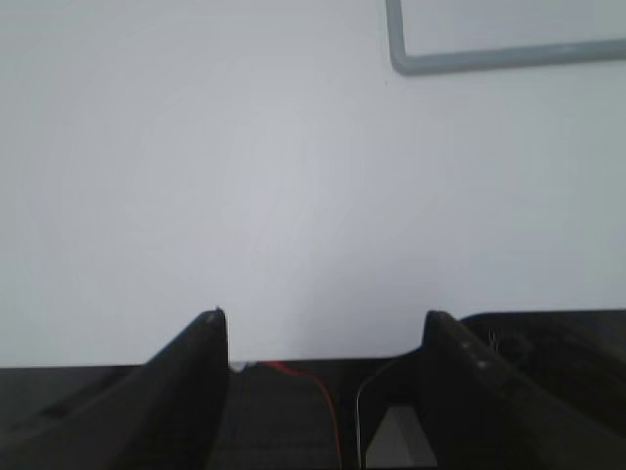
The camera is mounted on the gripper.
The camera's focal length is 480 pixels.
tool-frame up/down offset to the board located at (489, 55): Up by 6.4 centimeters
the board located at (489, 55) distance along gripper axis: 21.8 centimeters
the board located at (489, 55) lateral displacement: Right by 10.5 centimeters
